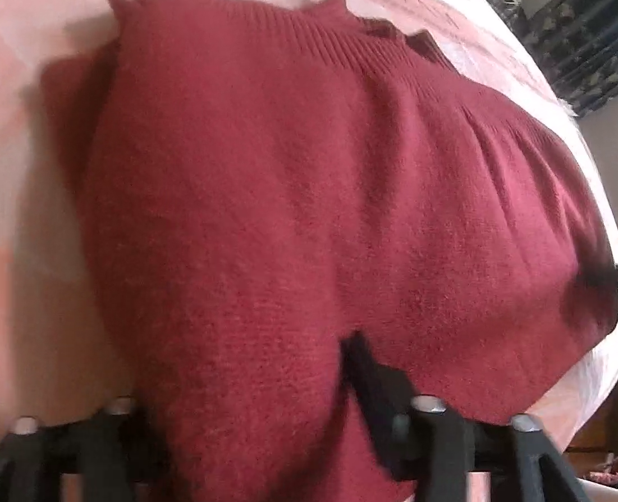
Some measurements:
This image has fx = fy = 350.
The surface at (406, 140) is how far from the camera? Roughly is fine. Use a full sentence.
Answer:
Relative to the camera, the surface at (406, 140) sits at a depth of 0.17 m.
Now find how far the surface at (406, 140) is from the surface at (527, 50). Roughly is fine. Use a full sentence.
Answer:
A string stretched from the surface at (527, 50) to the surface at (406, 140) would measure 2.77 m.
I'd like to know which is nearer the camera: the surface at (511, 93) or the surface at (285, 115). Use a full sentence.
Answer:
Of the surface at (511, 93) and the surface at (285, 115), the camera is closer to the surface at (285, 115).
